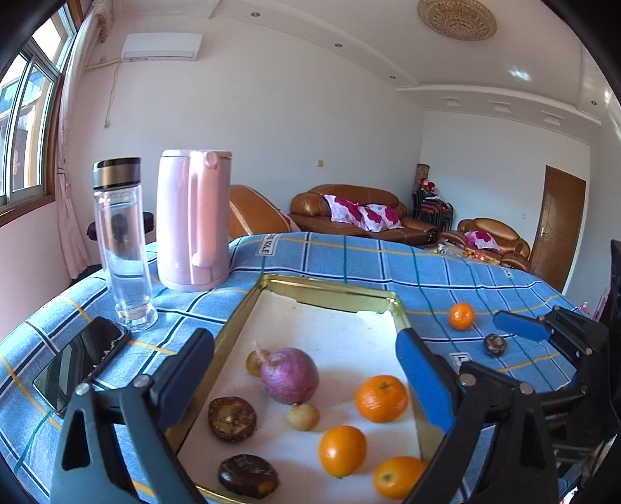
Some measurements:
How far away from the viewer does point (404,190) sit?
roughly 4.01 meters

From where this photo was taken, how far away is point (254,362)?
roughly 0.21 meters

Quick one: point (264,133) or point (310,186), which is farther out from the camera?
point (310,186)

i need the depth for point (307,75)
roughly 2.24 meters

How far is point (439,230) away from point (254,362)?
roughly 4.10 meters

